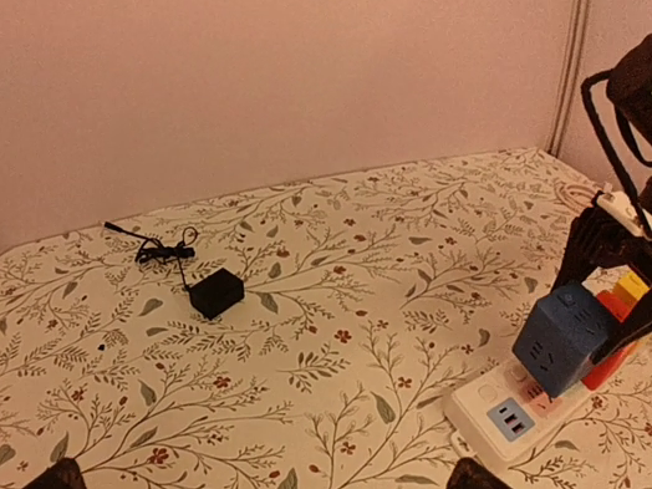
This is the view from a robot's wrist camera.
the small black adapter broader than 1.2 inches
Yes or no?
Yes
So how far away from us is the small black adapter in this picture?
17.3 inches
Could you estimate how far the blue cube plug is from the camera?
9.9 inches
